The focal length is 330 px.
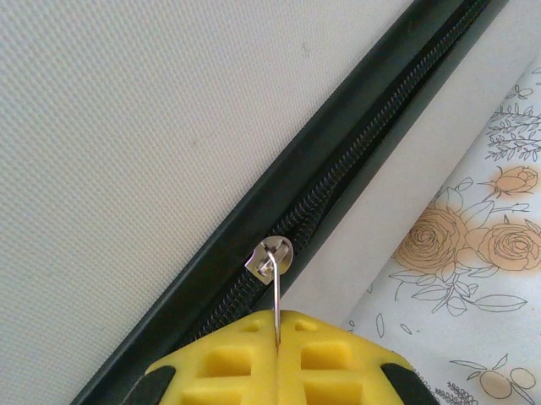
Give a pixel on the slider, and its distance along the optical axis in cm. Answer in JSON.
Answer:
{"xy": [269, 255], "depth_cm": 9.6}

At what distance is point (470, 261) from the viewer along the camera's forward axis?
174 millimetres

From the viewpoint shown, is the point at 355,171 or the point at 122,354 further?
the point at 355,171

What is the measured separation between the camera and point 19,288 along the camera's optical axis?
0.239ft

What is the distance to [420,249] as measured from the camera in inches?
7.53

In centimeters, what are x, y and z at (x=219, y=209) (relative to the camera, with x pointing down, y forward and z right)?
(0.2, 9.5, -1.5)

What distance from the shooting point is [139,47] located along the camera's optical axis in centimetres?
6.9

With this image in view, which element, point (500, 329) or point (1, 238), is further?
point (500, 329)

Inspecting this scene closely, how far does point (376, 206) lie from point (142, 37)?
11.0cm

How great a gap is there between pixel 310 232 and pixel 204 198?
1.60 inches

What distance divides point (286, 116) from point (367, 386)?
7.2 centimetres

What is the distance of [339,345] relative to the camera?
7.1 centimetres

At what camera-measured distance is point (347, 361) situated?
0.070 m

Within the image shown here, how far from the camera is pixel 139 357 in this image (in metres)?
0.090

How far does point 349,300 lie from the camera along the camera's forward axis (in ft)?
0.510

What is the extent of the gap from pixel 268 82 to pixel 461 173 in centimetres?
16.1

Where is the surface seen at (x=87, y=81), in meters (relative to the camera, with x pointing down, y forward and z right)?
(-0.025, 0.067, -0.038)
